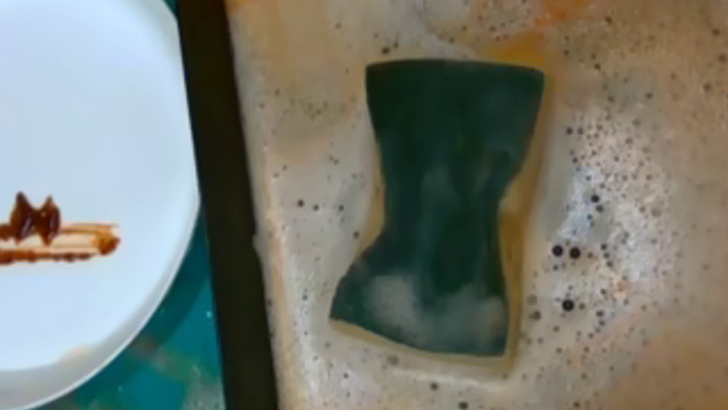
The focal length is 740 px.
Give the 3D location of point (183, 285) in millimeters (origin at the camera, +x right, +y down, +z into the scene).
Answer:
(-67, 30, 266)

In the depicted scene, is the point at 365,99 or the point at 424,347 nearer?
the point at 424,347

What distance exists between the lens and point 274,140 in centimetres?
26.0

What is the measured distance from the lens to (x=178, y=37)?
271mm

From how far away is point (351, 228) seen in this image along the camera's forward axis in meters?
0.25

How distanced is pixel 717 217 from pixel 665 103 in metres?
0.04

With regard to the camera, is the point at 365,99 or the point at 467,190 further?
the point at 365,99

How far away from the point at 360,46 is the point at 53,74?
126 mm

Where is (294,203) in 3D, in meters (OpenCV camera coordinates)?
(-0.025, 0.000, 0.255)

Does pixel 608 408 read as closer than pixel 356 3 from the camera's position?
Yes

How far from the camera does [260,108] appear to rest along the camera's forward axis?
10.36 inches

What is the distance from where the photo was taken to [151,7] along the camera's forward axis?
0.27 meters

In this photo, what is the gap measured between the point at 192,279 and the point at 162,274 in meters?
0.01

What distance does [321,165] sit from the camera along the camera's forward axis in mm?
256

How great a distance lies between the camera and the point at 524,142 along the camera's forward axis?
0.22 metres

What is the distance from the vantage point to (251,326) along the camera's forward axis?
240 millimetres

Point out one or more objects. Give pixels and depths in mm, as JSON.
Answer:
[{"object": "sponge", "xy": [437, 206], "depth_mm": 222}]

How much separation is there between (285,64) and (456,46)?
0.06 metres
